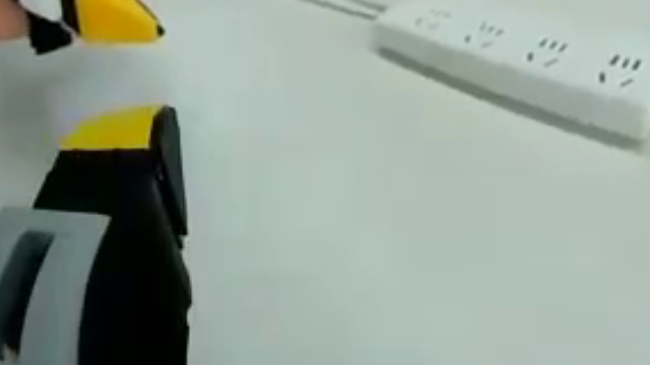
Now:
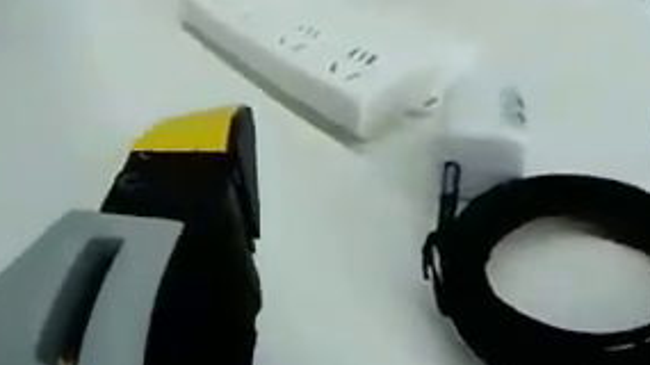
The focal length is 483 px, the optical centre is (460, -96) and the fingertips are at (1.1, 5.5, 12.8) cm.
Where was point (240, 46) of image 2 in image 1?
[476, 69]
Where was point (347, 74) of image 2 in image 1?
[619, 81]
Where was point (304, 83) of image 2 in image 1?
[567, 97]
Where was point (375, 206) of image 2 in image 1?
out of view
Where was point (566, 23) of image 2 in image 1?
out of view
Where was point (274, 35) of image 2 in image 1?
[520, 53]
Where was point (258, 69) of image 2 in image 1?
[498, 89]
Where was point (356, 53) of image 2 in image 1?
[618, 61]
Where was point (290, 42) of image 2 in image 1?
[540, 58]
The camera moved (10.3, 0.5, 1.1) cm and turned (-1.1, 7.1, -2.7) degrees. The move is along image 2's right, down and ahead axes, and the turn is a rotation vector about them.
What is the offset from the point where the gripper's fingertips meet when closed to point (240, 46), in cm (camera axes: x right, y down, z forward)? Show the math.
In image 1: (476, 69)
Lens distortion: too large to triangulate
Estimated depth ≈ 26.4 cm
Right of the camera ≈ -13.4 cm
Down from the camera ≈ 8.7 cm
From the fingertips = (right, down, depth) − fingertips = (-13.4, 8.7, 26.4) − (1.1, 5.5, 12.8) = (-14.5, 3.2, 13.6) cm
Between the fingers? no
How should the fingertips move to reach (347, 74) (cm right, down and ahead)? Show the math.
In image 1: (619, 81)
Lens distortion: too large to triangulate
Estimated depth ≈ 22.4 cm
Right of the camera ≈ -5.6 cm
Down from the camera ≈ 8.4 cm
From the fingertips = (right, down, depth) − fingertips = (-5.6, 8.4, 22.4) − (1.1, 5.5, 12.8) = (-6.7, 2.9, 9.6) cm
Between the fingers? no
